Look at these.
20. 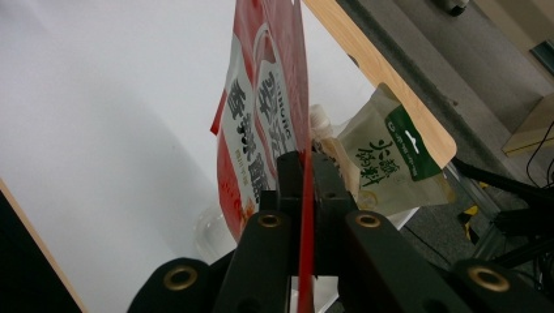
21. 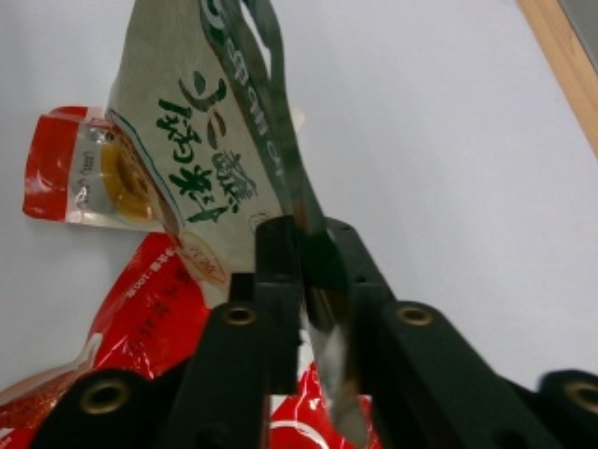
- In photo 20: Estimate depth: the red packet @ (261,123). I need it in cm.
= 15.6
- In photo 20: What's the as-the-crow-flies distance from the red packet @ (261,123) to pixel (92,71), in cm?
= 32.2
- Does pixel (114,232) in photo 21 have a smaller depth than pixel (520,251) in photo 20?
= Yes
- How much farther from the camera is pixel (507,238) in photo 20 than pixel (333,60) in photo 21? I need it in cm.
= 89.7
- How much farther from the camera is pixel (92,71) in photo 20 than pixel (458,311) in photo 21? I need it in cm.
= 7.5
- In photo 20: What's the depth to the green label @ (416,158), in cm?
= 27.6
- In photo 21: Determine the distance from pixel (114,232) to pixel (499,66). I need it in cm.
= 35.4
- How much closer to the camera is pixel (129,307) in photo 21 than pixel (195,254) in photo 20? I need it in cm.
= 12.2
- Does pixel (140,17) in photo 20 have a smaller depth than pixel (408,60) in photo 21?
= No
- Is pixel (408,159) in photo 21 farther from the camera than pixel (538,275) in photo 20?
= No
